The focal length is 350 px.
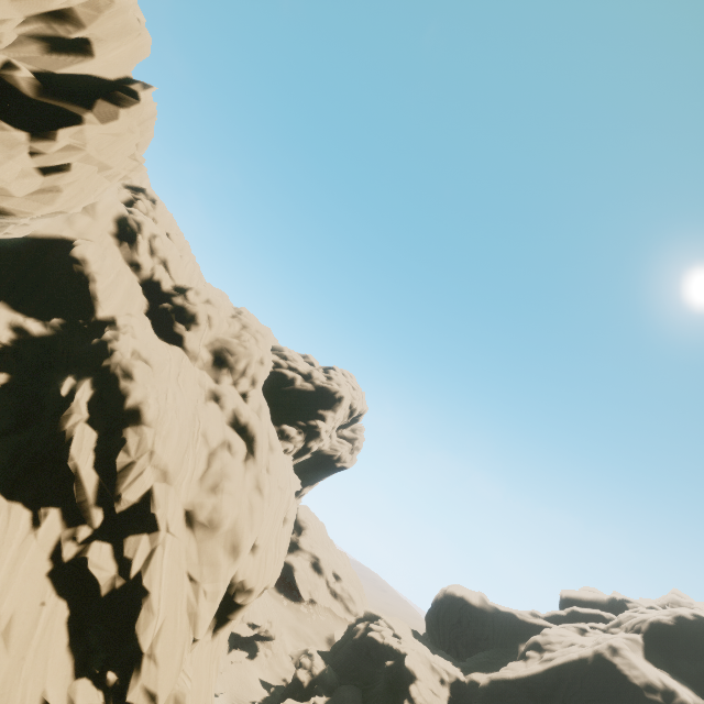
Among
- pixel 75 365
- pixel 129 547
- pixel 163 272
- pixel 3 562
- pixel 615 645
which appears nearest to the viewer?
pixel 3 562

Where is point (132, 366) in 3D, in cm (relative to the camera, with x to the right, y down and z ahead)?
(-1471, 100, 2359)

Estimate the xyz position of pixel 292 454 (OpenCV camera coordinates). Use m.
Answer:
(-7.78, 13.34, 45.66)

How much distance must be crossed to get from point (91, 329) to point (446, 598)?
82.0 m

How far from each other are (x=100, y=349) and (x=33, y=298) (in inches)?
242

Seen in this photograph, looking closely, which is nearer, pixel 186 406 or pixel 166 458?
pixel 166 458

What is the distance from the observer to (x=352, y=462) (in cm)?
6116

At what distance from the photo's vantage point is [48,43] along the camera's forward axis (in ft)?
38.2

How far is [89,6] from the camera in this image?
10.9m

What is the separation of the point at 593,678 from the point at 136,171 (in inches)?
2760

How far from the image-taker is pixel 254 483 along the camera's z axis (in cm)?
2620

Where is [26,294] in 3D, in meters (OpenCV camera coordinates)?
(-22.08, -3.92, 23.91)

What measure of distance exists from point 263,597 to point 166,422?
213ft

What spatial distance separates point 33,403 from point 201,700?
20395 mm

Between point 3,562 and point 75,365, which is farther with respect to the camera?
point 75,365

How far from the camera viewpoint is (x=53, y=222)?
27047 mm

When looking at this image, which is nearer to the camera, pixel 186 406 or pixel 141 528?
pixel 141 528

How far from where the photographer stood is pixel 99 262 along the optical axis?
2658 centimetres

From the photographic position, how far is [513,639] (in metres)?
59.9

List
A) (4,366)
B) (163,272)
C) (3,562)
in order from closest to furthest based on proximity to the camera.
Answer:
1. (3,562)
2. (4,366)
3. (163,272)

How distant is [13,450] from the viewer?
56.7 ft

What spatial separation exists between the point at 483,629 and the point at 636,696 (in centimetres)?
2867

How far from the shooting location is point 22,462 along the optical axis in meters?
17.2
